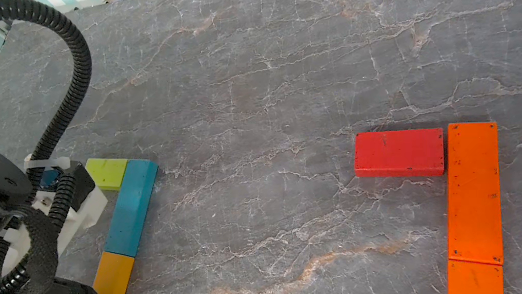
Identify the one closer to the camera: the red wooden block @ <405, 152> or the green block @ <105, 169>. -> The red wooden block is closest.
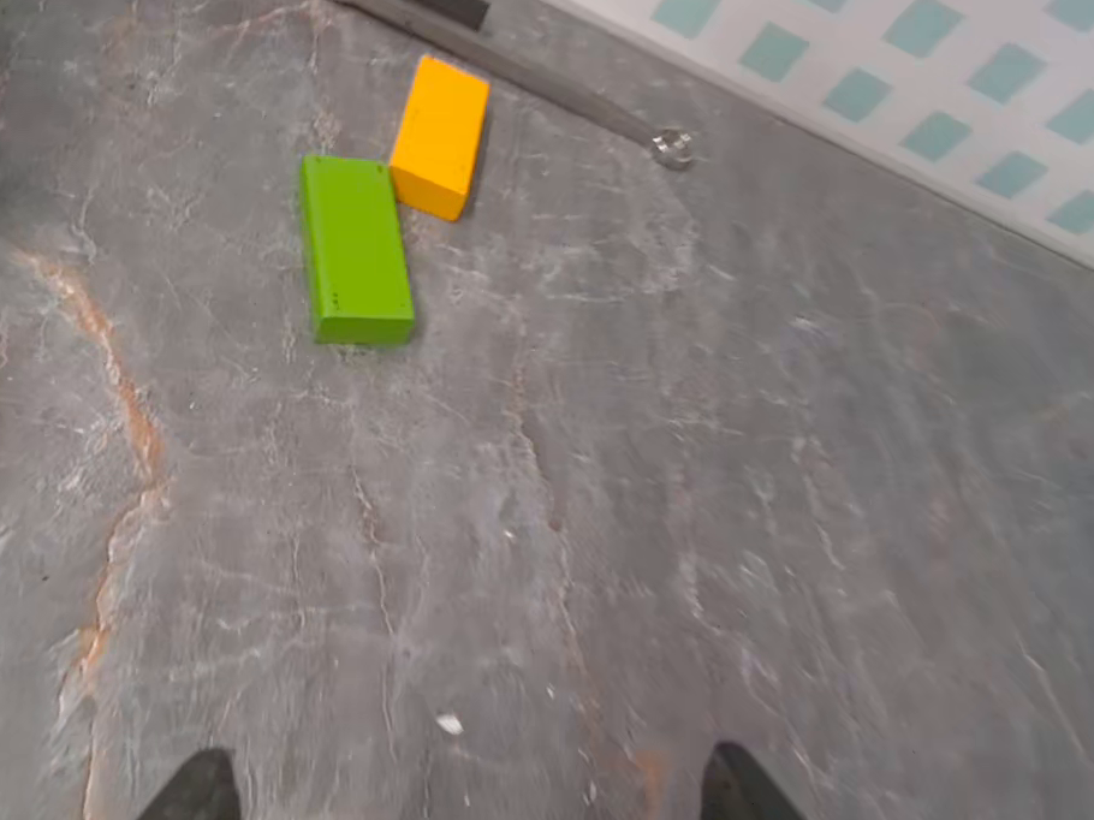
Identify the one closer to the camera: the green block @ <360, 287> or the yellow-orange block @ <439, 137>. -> The green block is closest.
